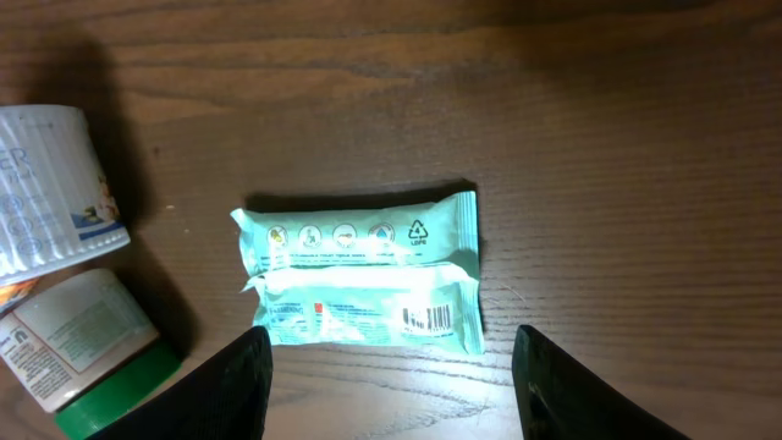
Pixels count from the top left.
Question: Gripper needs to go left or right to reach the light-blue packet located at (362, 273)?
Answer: Left

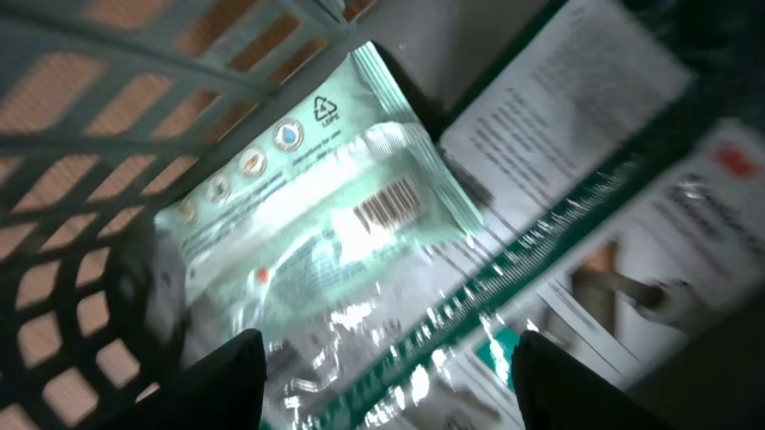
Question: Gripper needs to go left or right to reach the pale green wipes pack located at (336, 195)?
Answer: Left

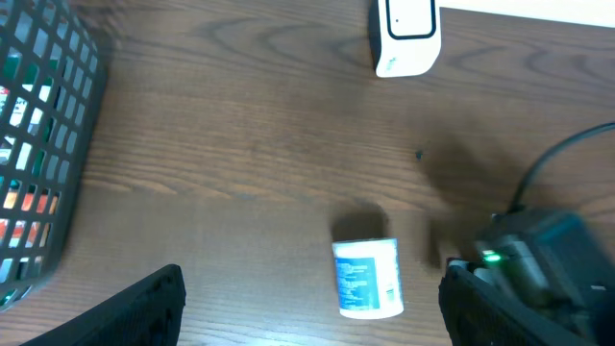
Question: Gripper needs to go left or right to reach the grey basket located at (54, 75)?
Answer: Left

